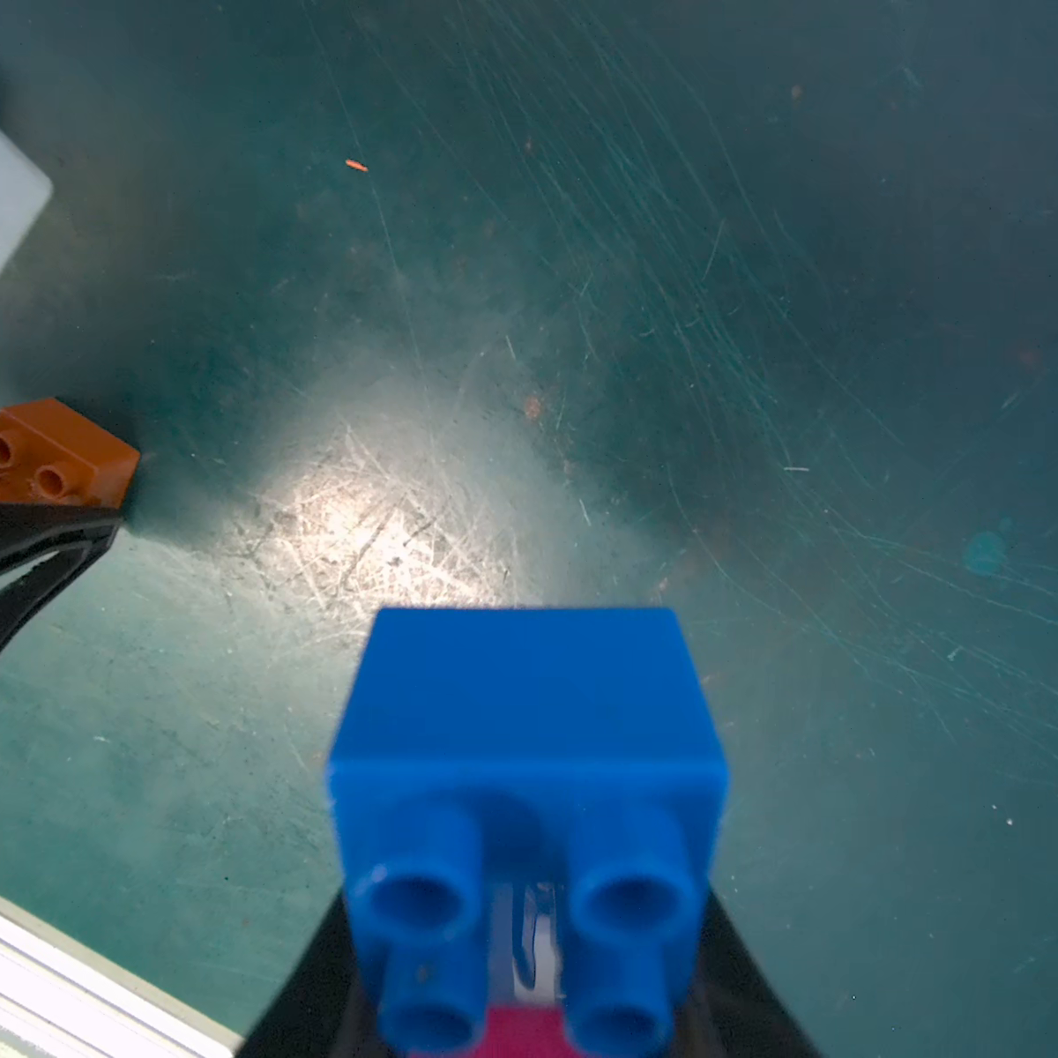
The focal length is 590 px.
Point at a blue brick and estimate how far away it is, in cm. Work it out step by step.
Location: (525, 762)
Edge pixels: (337, 833), (715, 833)
Size in pixels = 715 − 337 = 378 px
True size ≈ 4.0 cm
Distance from the camera = focal length × true size / size in pixels = 590 × 4.0 / 378 = 6.2 cm
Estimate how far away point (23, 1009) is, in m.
0.266
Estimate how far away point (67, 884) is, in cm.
24.3
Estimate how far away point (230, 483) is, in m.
0.189
